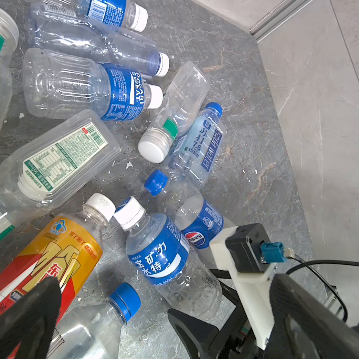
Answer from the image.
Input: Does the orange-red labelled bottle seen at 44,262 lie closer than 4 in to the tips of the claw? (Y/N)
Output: N.
